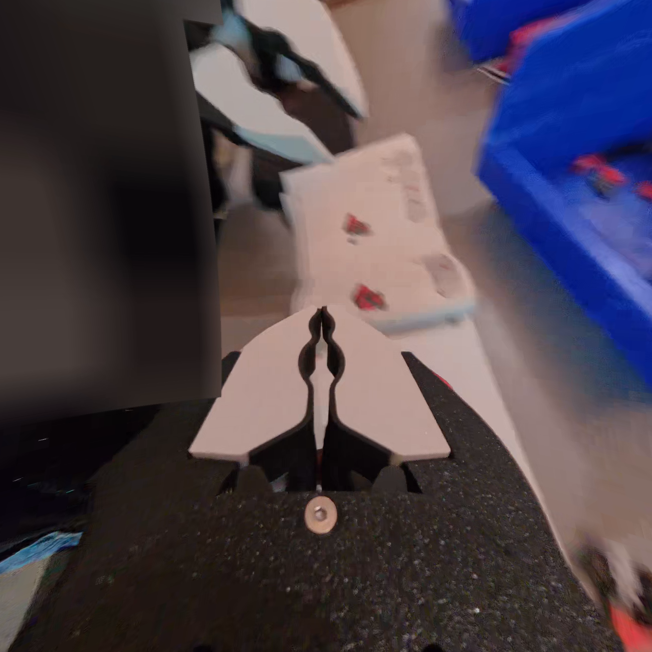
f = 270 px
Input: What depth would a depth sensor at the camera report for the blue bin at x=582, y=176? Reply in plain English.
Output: I'd say 219 millimetres.
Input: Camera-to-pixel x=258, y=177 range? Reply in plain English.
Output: Close to 305 millimetres.
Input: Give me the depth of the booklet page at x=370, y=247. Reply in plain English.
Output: It's roughly 244 millimetres from the lens.
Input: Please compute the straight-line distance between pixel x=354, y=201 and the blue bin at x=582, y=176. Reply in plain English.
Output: Roughly 184 millimetres in a straight line.
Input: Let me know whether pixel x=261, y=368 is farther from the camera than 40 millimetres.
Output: Yes.
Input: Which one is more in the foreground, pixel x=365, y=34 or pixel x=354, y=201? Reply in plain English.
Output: Pixel x=354, y=201 is nearer.
